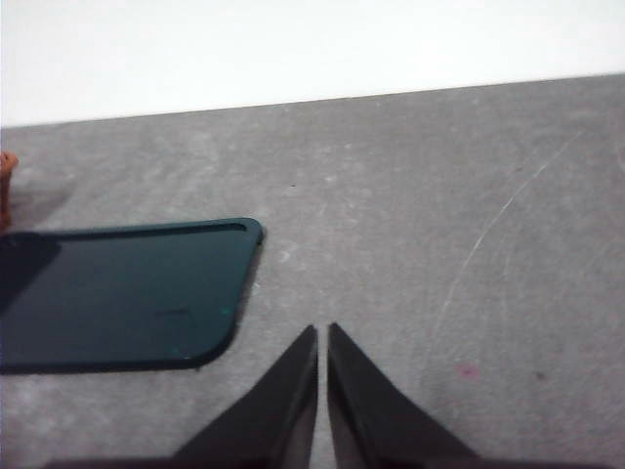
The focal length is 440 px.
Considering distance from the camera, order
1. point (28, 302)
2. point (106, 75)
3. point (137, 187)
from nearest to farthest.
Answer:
point (28, 302) < point (137, 187) < point (106, 75)

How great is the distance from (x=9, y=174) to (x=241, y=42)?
0.360m

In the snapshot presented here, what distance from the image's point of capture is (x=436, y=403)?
0.230 meters

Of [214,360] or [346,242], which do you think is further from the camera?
[346,242]

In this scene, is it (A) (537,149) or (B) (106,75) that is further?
(B) (106,75)

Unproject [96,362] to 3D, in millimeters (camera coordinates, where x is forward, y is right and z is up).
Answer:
(276, -140, -80)

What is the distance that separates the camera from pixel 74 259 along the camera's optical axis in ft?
1.260

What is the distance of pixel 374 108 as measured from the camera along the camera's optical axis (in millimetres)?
623

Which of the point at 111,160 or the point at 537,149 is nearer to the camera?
the point at 537,149

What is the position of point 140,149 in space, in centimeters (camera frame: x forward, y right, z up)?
(59.4, -24.2, 11.2)

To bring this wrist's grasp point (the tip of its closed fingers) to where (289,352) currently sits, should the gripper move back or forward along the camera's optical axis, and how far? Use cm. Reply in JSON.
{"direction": "back", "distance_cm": 2.0}

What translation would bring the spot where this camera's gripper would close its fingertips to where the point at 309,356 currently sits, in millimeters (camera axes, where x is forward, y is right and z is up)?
(-22, -4, 1)

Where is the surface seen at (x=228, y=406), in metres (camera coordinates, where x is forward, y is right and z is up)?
(0.244, -0.051, -0.096)

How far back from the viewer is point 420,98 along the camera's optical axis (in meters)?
0.636

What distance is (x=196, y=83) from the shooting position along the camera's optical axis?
681 millimetres

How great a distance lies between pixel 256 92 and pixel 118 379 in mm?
516

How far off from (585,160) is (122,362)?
0.433 meters

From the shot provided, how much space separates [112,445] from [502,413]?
0.201m

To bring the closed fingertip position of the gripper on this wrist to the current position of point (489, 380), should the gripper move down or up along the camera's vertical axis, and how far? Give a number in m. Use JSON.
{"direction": "down", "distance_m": 0.049}

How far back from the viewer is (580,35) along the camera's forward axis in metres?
0.610

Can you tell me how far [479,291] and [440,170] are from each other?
18.4 cm

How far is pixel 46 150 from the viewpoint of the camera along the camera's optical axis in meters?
0.635

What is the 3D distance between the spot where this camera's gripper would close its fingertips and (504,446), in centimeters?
13.9

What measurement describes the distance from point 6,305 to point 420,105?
0.523 metres

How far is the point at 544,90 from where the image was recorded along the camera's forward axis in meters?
0.600

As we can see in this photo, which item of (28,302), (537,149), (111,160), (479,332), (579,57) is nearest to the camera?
(479,332)

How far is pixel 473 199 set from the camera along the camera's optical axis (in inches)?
15.42
